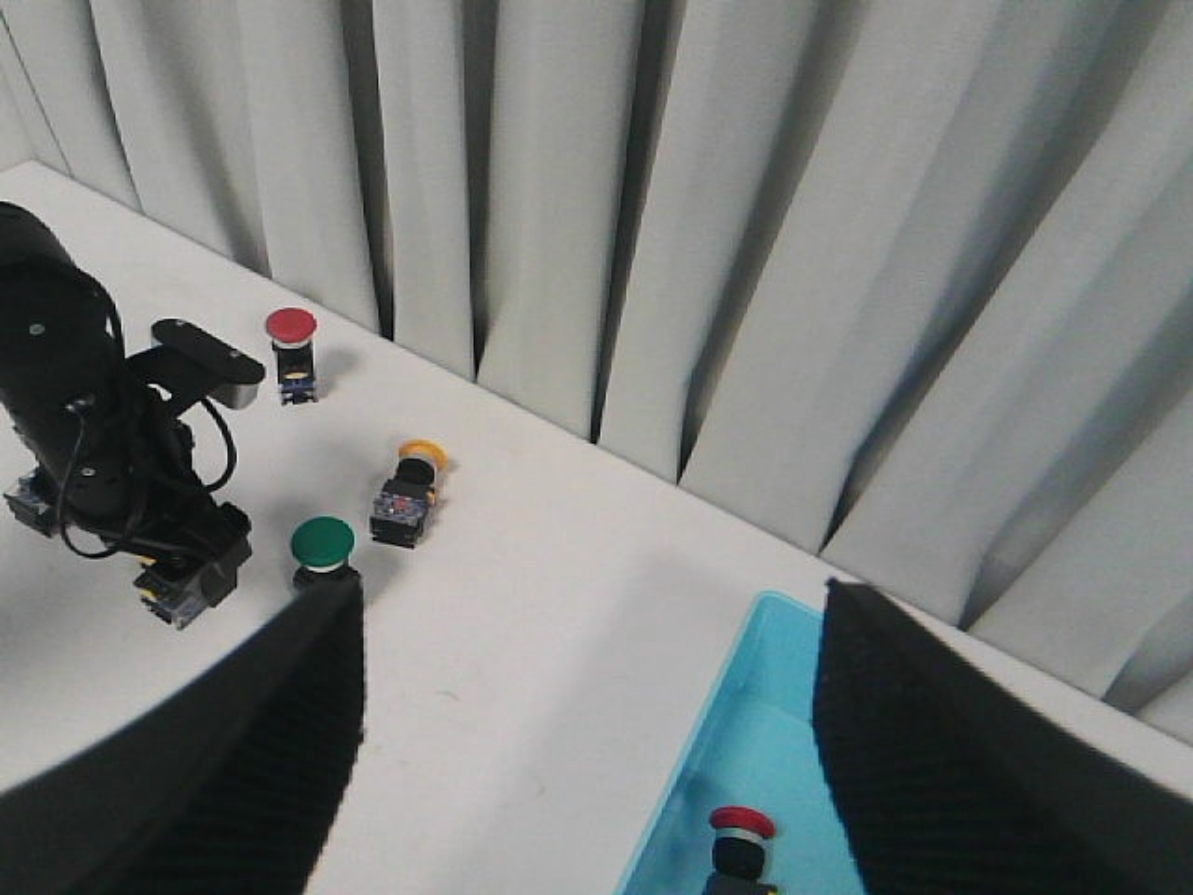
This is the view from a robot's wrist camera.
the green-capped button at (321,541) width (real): 3.8 cm
